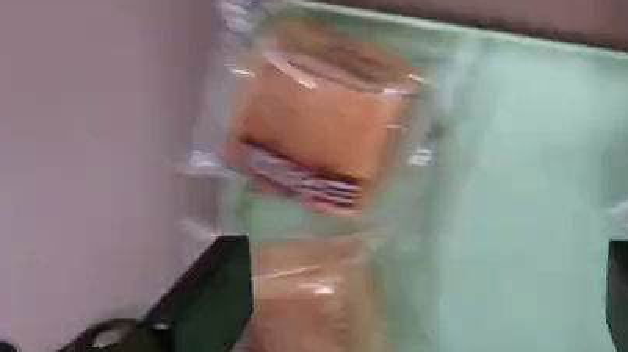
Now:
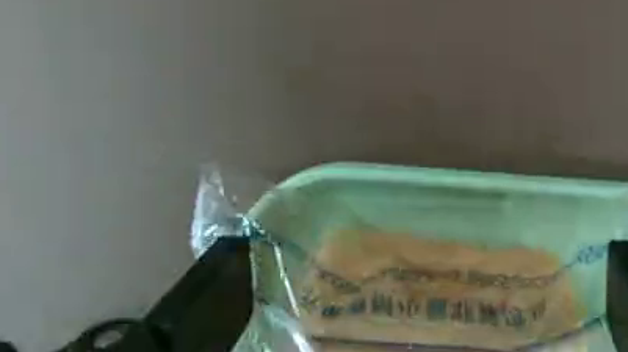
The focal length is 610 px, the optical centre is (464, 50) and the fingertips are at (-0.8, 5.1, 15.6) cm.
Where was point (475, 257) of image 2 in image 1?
[355, 45]
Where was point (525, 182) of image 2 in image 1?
[393, 16]
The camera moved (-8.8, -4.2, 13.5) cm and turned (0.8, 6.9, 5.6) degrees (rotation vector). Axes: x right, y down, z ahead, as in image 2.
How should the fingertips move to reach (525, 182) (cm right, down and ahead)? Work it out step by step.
In image 1: (393, 16)
Lens distortion: small
With the camera's turn undone = (393, 16) rotated by (-0.8, -6.9, -5.6) degrees = (315, 35)
Disparity in x = 315 - 525 = -210 px
Pixels from centre = 315 - 464 = -149 px
Depth = (focal length · move right - pixels from centre · move ahead) / disparity = (610 · (-8.8) - (-149) · 13.5) / (-210) = (-5368 - (-2011.5)) / (-210) = -3356.5 / (-210) = 16.0 cm
Right of the camera = (x - centre x) · depth / focal length = (525 - 464) · 16.0 / 610 = 1.6 cm
Down from the camera = (y - centre y) · depth / focal length = (182 - 50) · 16.0 / 610 = 3.5 cm
From the fingertips = (right, down, depth) - fingertips = (1.6, 3.5, 16.0) - (-0.8, 5.1, 15.6) = (2.4, -1.6, 0.4) cm
If I closed now, would that point be between the fingertips? maybe
